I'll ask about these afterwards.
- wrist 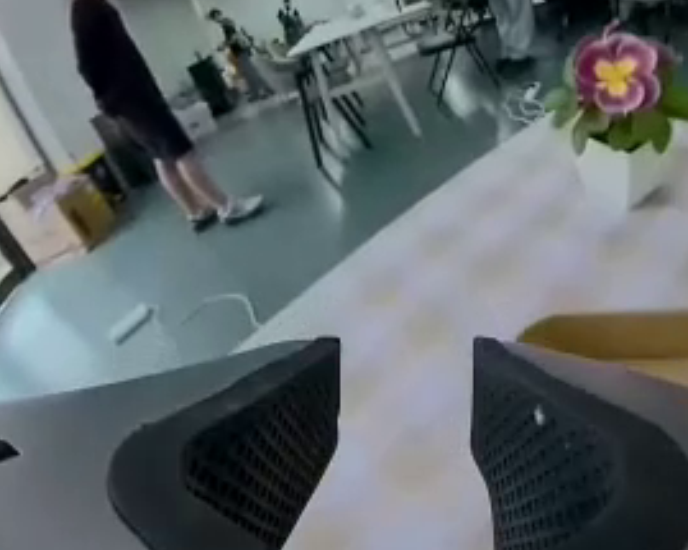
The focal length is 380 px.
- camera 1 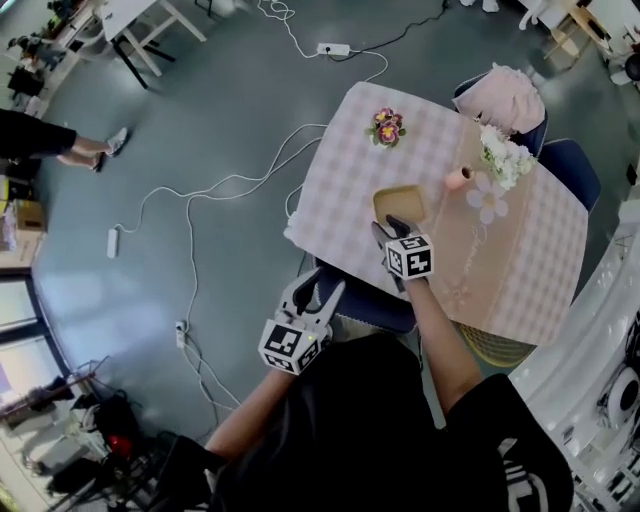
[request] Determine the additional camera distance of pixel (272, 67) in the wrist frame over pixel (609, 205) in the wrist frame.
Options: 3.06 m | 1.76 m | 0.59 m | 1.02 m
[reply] 1.76 m
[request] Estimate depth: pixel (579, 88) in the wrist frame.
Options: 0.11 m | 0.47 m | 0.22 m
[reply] 0.22 m
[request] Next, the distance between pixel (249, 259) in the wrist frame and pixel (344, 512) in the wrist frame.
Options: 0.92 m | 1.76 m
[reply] 1.76 m
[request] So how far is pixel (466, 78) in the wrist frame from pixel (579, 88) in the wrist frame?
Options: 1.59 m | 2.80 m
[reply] 2.80 m
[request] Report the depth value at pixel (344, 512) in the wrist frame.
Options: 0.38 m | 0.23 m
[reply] 0.23 m
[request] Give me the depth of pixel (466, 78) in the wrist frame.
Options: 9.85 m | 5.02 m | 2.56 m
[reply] 2.56 m
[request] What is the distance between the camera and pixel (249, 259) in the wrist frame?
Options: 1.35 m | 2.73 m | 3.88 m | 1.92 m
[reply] 1.92 m
